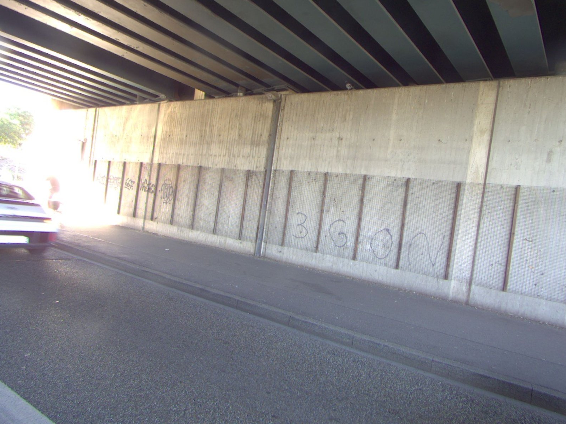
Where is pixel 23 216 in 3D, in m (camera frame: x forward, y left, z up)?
(6.61, 4.66, -0.07)

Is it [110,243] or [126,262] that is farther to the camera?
[110,243]

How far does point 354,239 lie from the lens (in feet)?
27.4

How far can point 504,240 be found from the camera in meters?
6.56

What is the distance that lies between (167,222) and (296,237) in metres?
5.34

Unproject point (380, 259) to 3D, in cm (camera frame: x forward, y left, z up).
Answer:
(792, -227, -105)

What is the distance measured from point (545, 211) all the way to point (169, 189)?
10.8m

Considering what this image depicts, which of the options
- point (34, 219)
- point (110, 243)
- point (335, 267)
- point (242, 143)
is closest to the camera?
point (34, 219)

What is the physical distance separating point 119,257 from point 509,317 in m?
8.09

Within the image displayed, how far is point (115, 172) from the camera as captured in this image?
14.4 m

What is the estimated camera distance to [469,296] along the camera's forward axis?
6853 mm

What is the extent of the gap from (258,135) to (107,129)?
8.14 m

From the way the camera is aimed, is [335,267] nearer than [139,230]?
Yes

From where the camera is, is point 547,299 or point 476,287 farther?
point 476,287

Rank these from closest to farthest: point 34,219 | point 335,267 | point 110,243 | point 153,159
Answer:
point 34,219 → point 335,267 → point 110,243 → point 153,159

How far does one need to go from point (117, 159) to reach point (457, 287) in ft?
43.0

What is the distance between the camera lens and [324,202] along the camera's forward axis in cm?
886

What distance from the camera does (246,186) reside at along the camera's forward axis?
409 inches

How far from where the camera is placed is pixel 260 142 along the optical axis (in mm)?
10259

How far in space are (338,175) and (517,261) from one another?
4274 mm

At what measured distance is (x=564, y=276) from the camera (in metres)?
6.01

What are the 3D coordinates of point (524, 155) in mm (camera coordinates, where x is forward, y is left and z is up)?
(6507, -4681, 1060)

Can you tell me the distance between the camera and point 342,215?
8594 mm
